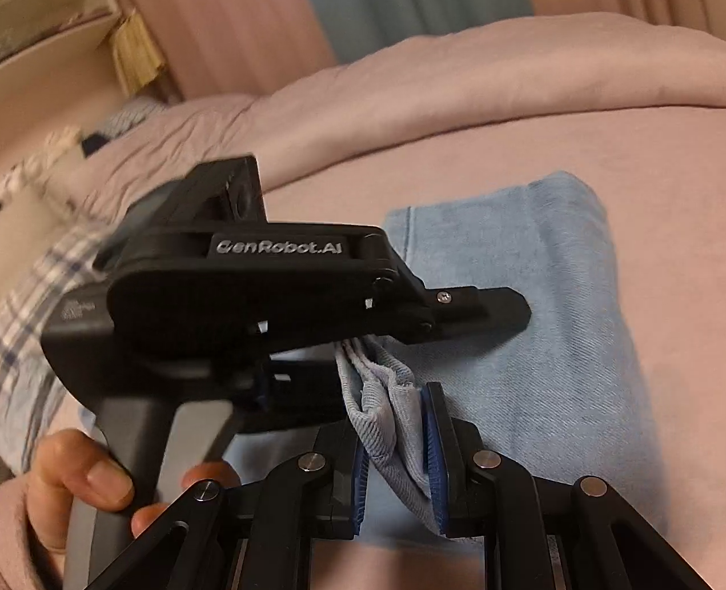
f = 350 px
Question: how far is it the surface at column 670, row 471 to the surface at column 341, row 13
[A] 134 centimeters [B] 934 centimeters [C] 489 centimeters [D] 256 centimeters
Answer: A

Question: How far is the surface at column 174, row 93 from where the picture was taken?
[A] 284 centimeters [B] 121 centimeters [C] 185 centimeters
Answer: B

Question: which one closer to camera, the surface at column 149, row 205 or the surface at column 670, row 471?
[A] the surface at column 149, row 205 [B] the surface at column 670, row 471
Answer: B

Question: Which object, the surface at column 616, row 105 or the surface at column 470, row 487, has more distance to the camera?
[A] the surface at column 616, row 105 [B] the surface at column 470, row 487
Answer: A

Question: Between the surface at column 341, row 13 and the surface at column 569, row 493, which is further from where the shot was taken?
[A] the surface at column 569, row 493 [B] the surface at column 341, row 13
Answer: B

